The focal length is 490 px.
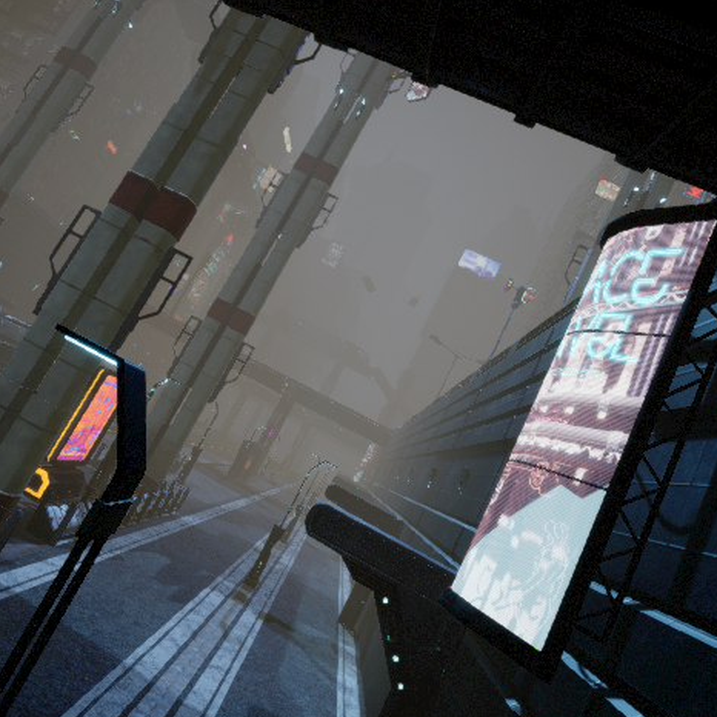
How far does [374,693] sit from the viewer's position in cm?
1383

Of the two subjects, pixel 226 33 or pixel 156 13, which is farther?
pixel 156 13

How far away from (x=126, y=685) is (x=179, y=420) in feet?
47.1

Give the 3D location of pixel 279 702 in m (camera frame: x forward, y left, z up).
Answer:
(11.81, 1.99, -8.42)

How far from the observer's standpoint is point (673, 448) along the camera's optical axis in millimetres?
6712

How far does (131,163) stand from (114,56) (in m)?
19.5

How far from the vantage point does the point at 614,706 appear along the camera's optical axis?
16.6 feet

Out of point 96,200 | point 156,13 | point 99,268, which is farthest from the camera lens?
point 96,200

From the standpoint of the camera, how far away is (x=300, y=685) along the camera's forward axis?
1327cm

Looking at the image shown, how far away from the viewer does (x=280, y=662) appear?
45.8ft

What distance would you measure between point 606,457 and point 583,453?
0.85 metres

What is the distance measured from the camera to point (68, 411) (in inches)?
484

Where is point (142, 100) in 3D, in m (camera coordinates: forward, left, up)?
(64.36, 29.32, 34.65)

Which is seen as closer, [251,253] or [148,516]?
[148,516]

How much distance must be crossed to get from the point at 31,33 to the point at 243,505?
179ft

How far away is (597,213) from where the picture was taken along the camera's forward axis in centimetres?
6803

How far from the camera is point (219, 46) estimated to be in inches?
569

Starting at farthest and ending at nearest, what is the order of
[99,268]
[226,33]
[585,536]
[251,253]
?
[251,253]
[226,33]
[99,268]
[585,536]

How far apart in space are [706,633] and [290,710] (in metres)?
10.5

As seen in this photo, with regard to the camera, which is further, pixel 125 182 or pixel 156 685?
pixel 125 182

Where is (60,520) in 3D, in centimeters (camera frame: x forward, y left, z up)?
(1379, 885, -481)

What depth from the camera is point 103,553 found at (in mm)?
14465

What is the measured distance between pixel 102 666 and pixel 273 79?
15.7m
